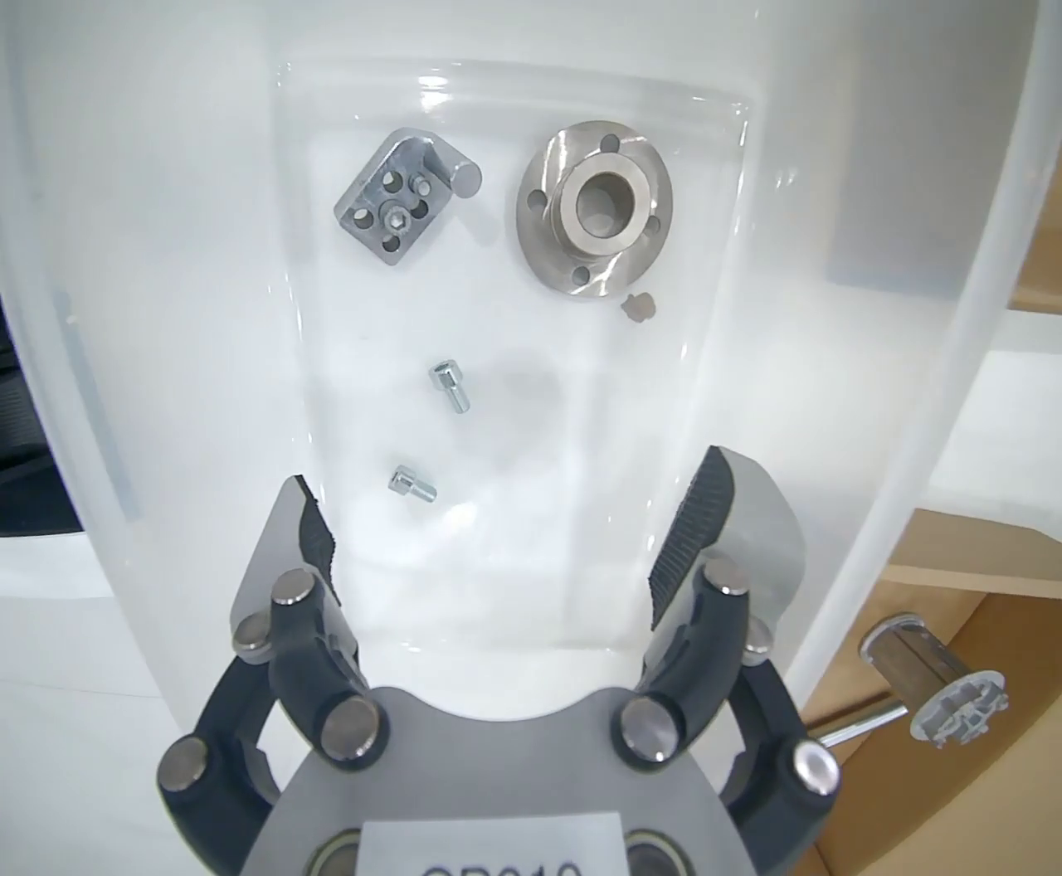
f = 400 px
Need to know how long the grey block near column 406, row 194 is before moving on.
4.6 cm
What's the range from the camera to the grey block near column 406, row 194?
13.9 cm
